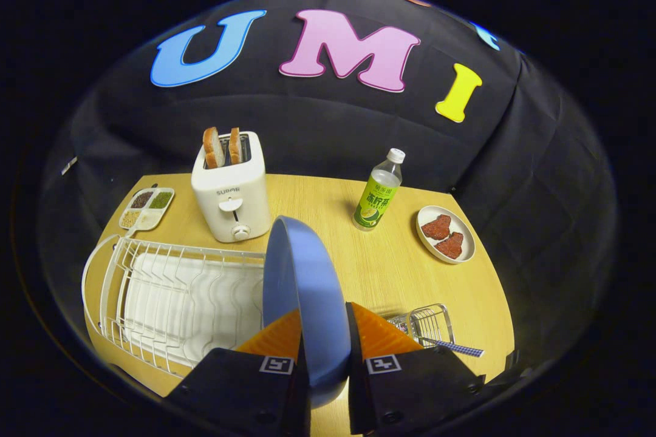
- If the green-labelled bottle seen at column 376, row 193 were pulled directly toward the white toaster, would it move to the right or left in the image?
- left
- Going sideways from the right border of the picture to the white toaster, would the path cross the green-labelled bottle seen at column 376, row 193's horizontal position?
- yes
